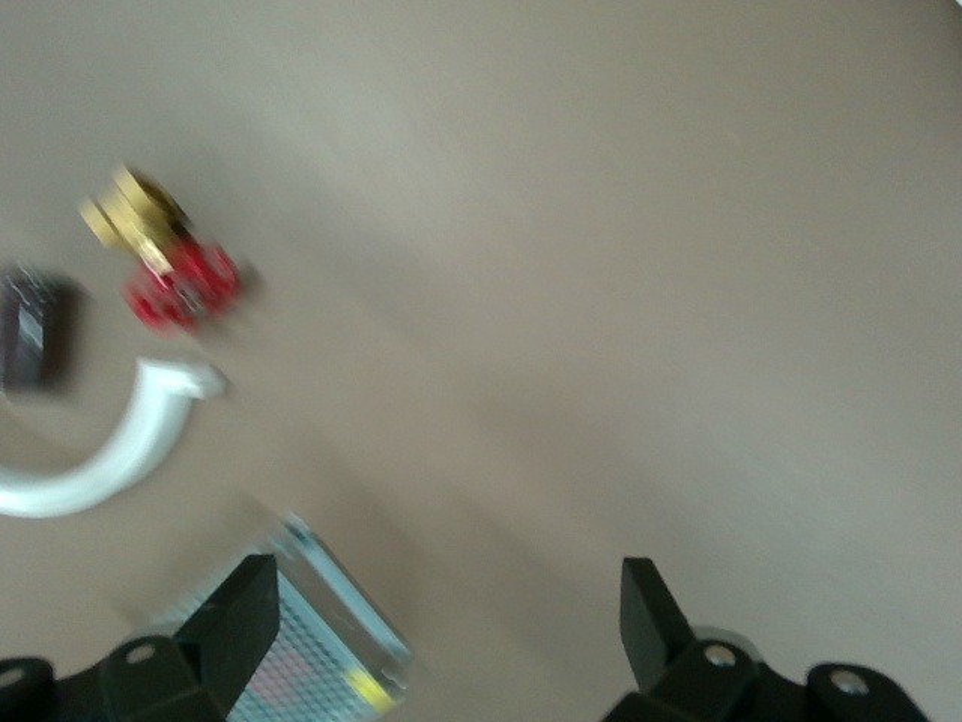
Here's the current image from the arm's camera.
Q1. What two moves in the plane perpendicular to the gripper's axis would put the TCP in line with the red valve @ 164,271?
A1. 139 mm left / 97 mm up

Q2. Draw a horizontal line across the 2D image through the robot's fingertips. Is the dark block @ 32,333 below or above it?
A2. above

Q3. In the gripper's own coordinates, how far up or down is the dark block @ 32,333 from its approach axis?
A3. 68 mm up

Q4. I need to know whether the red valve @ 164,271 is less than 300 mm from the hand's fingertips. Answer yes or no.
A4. yes

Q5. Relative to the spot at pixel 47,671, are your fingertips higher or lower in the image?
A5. higher

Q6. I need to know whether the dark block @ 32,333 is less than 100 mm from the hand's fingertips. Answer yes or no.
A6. no

